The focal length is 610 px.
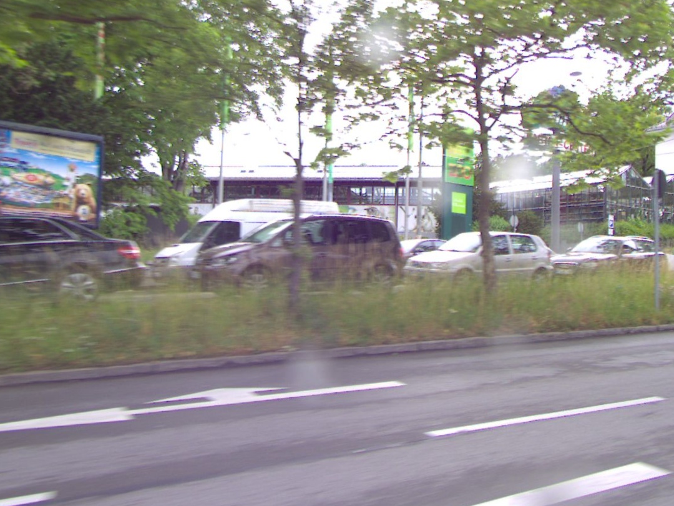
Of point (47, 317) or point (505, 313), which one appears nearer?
point (47, 317)

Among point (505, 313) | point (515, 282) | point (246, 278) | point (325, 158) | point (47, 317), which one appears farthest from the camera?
point (325, 158)

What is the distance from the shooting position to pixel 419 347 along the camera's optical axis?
955 cm

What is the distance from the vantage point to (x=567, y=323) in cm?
1124

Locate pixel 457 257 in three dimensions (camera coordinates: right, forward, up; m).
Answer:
(2.60, 13.34, -0.08)

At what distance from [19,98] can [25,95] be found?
0.30 m

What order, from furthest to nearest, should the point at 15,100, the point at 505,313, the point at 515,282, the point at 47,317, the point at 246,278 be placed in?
the point at 15,100
the point at 515,282
the point at 505,313
the point at 246,278
the point at 47,317

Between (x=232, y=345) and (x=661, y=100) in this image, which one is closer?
(x=232, y=345)

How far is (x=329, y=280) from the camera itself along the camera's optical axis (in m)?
10.6

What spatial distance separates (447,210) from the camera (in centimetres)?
3102

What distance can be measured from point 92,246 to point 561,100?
8.60m

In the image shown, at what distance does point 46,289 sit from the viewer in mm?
8515

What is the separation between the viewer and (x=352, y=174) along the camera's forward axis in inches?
2279

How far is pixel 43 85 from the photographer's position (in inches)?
732

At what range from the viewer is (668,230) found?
147ft

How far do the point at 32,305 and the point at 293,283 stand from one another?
371 centimetres

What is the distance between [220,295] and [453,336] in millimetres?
3720

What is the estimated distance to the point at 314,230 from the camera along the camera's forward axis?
39.7 ft

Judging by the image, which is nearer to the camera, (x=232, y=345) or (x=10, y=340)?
(x=10, y=340)

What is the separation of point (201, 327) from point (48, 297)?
2.06 metres

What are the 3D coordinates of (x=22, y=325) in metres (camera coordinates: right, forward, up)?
(-3.98, 7.69, -0.88)

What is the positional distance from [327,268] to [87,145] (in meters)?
11.6

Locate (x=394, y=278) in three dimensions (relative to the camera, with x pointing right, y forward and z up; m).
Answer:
(0.97, 10.54, -0.41)
